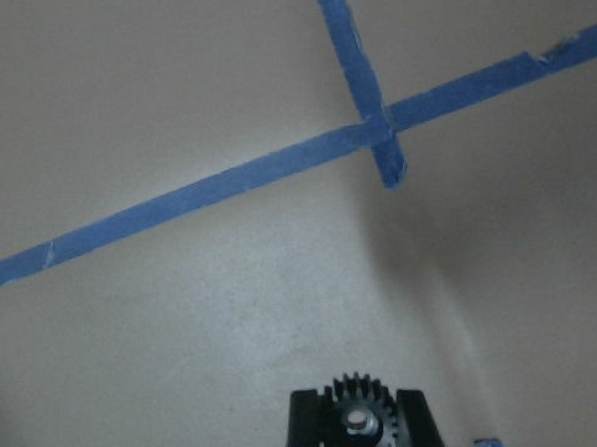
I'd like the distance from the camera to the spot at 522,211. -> 19.8 cm
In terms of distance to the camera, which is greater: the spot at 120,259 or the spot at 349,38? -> the spot at 120,259
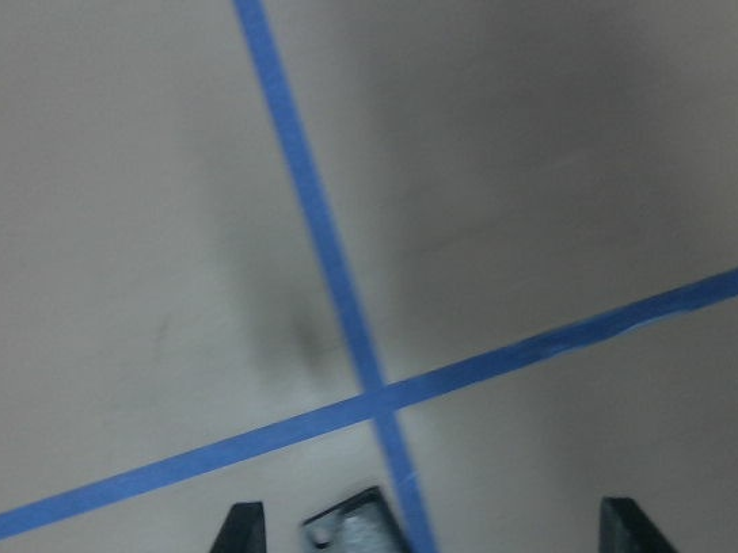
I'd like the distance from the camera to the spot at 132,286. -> 24.0 cm
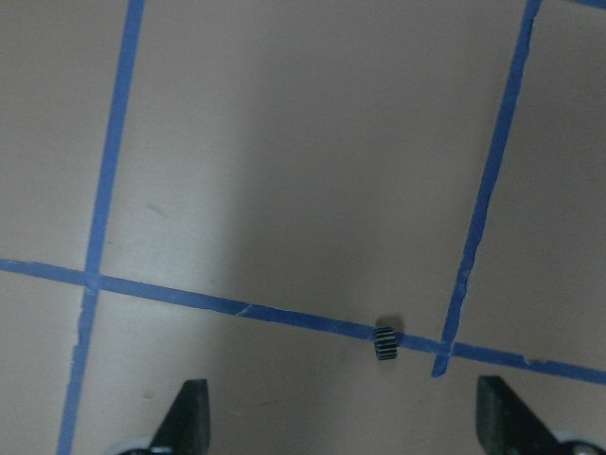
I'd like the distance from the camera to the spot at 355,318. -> 29.8 cm
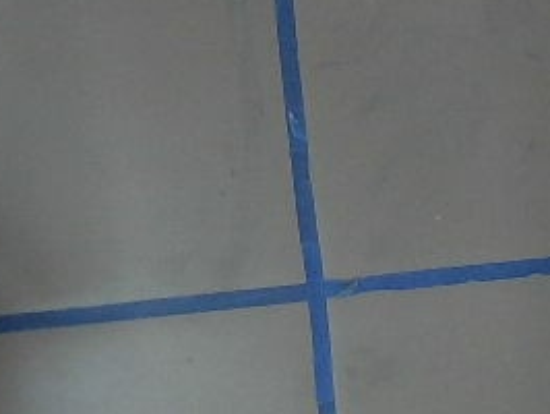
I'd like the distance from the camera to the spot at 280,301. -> 52.9 cm
